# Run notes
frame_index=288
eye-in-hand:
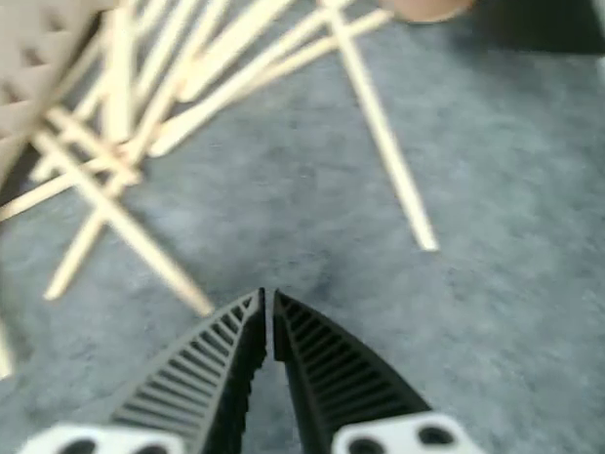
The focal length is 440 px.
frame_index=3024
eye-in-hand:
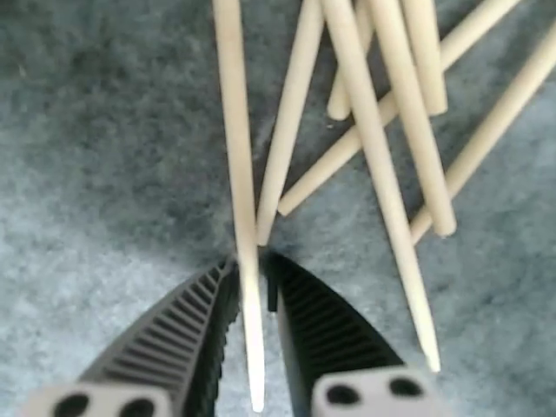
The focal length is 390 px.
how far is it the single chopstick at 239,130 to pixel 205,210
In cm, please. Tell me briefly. Just about 3.1 cm.
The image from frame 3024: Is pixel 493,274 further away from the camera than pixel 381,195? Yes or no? Yes.
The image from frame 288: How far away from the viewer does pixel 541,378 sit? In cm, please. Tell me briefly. Approximately 16.3 cm.
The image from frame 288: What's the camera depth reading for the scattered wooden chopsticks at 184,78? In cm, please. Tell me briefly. Somewhere near 17.0 cm.
